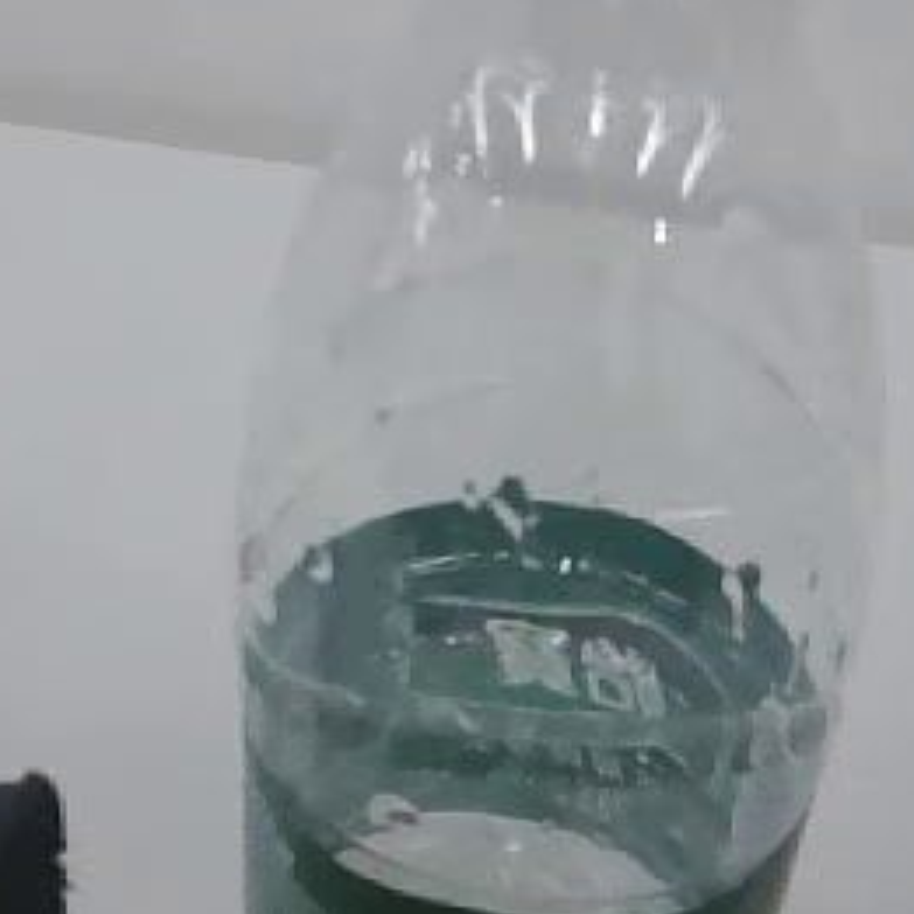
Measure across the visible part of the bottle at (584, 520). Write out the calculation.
True size ≈ 11.7 cm
Opposite edges: (243, 520), (866, 520)
Size in pixels = 866 - 243 = 623 px
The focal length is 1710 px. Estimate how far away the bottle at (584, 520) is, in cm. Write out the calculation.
Depth = focal length × true size / size in pixels = 1710 × 11.7 / 623 = 32.1 cm
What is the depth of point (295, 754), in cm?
15.4
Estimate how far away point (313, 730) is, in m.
0.15
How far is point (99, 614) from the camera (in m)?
0.29
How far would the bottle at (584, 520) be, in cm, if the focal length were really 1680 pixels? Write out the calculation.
Depth = focal length × true size / size in pixels = 1680 × 11.7 / 623 = 31.6 cm
